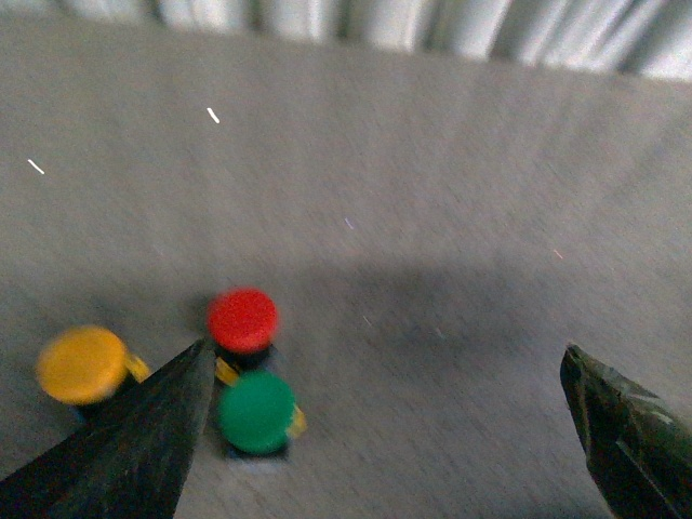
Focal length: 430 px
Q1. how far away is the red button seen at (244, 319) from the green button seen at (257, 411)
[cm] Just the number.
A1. 5.2

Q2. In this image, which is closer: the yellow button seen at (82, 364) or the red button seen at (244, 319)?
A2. yellow button

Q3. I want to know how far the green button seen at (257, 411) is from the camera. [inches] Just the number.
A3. 8.6

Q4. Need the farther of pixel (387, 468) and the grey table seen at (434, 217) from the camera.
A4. grey table seen at (434, 217)

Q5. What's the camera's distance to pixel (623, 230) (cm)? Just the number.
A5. 46.3

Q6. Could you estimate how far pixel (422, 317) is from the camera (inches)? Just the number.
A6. 14.0

